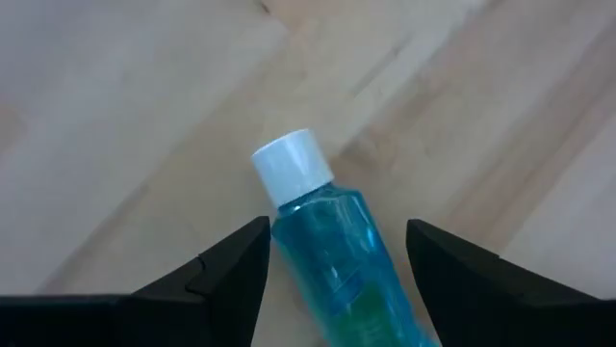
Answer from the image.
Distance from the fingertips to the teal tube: 0.01 metres.
